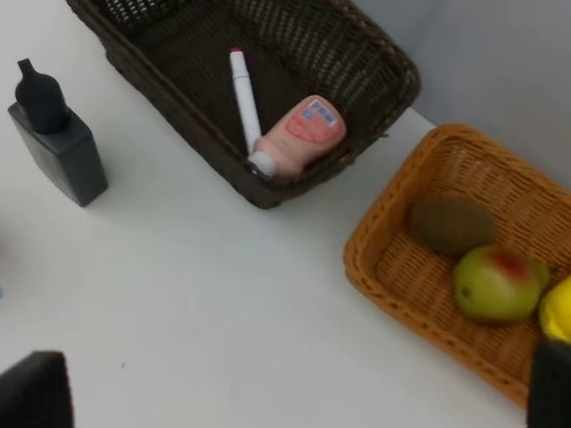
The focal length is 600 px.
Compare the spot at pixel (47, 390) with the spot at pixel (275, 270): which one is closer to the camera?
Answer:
the spot at pixel (47, 390)
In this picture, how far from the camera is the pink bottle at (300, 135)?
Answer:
56.1 centimetres
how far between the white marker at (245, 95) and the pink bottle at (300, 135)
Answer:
8.3 centimetres
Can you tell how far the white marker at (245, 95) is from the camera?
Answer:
60.3 centimetres
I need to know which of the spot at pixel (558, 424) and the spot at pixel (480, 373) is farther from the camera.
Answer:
the spot at pixel (480, 373)
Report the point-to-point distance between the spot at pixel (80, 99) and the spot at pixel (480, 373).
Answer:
45.3 centimetres
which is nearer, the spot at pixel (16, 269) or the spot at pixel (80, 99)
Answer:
the spot at pixel (16, 269)
